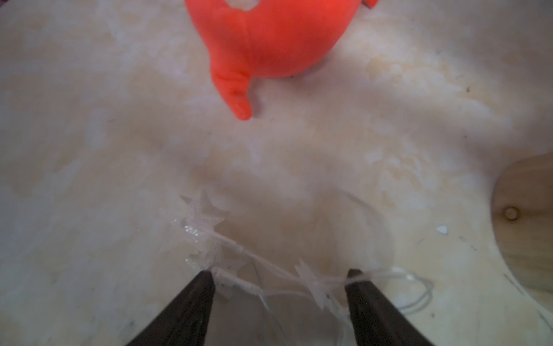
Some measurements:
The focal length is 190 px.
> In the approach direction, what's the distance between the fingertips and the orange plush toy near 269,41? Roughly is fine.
5 cm
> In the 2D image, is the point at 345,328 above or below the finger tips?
below
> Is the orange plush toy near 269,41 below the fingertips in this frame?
no
